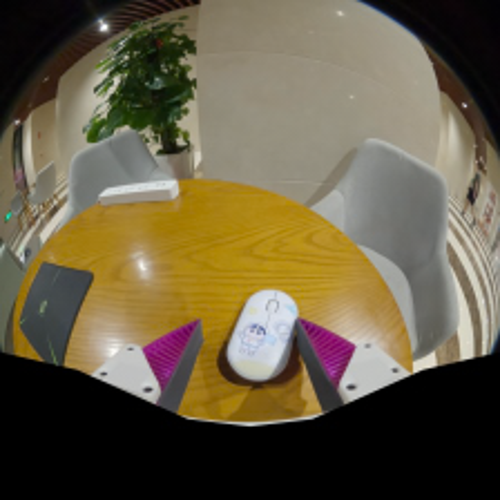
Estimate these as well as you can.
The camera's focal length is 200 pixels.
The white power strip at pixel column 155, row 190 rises 30 mm from the table.
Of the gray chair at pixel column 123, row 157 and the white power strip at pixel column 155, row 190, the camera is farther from the gray chair.
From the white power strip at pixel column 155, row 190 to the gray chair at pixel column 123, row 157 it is 752 mm.
